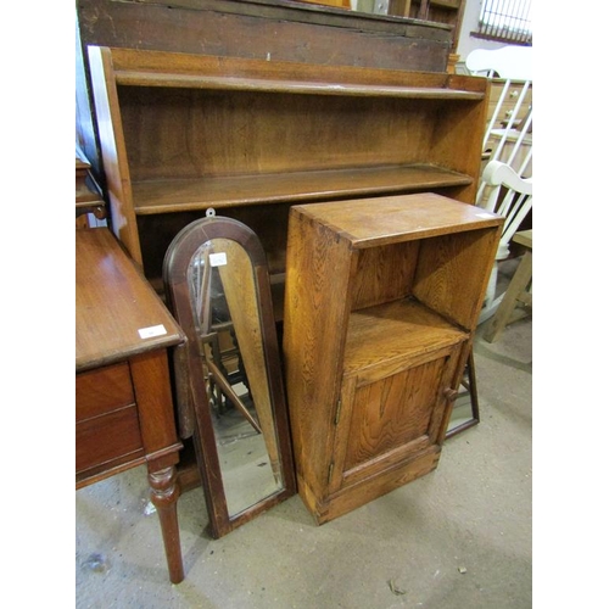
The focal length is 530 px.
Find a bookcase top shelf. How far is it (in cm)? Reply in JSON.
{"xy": [289, 85], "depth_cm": 153.1}
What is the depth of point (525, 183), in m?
2.28
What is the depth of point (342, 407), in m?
1.62
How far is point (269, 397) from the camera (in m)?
1.83
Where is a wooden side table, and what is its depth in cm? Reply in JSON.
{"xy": [124, 379], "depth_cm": 121.4}
